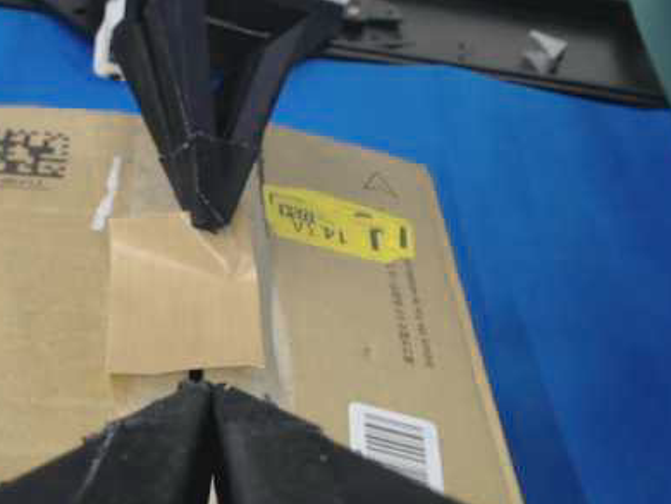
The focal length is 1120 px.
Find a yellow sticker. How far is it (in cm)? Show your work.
Location: (305, 217)
Edges: (266, 206), (413, 244)
Size in pixels = √((413 - 266)² + (244 - 206)²) = 152 px
True size ≈ 5.9 cm
Distance from the camera = focal length · true size / size in pixels = 1120 · 5.9 / 152 = 43.5 cm
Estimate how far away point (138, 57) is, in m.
0.367
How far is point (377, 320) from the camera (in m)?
0.389
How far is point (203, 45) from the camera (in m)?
0.341
